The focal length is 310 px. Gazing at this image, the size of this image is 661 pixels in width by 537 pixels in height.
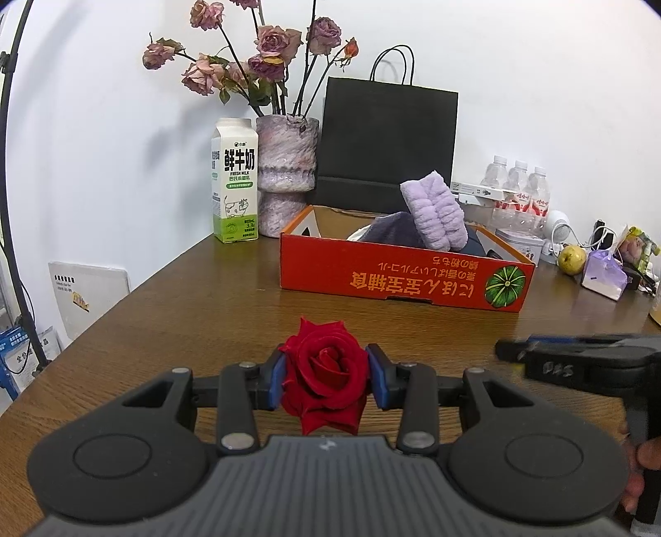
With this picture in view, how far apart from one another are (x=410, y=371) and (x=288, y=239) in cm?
27.4

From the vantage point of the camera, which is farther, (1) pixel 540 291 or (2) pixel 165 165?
(2) pixel 165 165

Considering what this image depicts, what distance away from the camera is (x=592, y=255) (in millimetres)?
460

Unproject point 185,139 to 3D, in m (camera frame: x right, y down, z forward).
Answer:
(-0.349, -0.333, 0.639)

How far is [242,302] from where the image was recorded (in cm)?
34.7

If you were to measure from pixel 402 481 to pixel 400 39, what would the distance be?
0.77 meters

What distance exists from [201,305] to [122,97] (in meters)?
0.71

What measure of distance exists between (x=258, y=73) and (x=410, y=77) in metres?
0.35

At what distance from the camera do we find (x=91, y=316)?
0.83 m

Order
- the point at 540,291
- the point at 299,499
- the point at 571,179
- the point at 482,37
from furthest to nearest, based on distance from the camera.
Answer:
the point at 571,179 → the point at 482,37 → the point at 540,291 → the point at 299,499

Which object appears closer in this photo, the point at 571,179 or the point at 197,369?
the point at 197,369

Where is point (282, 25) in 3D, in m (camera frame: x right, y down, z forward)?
(-0.108, -0.577, 0.531)

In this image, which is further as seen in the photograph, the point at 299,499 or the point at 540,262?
the point at 540,262

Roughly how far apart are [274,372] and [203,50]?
0.79 m

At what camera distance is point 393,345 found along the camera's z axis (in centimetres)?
28.7

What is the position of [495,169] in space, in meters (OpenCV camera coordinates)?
(0.384, -0.246, 0.611)

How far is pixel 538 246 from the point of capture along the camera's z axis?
55.8 cm

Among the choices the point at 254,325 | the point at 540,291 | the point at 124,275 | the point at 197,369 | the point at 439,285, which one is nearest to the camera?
the point at 197,369

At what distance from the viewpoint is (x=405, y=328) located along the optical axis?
316 millimetres

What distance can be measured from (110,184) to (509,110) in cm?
106.6

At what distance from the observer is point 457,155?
0.63 meters

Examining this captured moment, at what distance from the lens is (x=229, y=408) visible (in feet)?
0.24

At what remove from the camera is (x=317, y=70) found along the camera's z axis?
1.886 feet
